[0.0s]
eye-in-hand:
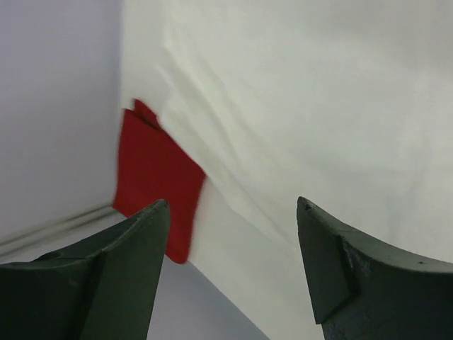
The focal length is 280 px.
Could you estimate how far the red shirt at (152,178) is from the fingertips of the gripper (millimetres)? About 379 mm
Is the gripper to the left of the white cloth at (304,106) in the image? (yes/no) Yes
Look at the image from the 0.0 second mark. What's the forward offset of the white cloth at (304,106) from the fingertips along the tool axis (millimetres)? About 171 mm
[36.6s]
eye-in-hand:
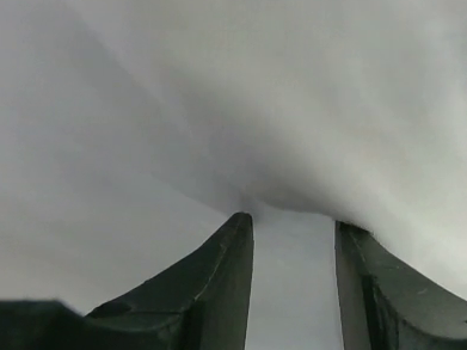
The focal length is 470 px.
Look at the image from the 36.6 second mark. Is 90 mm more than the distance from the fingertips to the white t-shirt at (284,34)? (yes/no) Yes
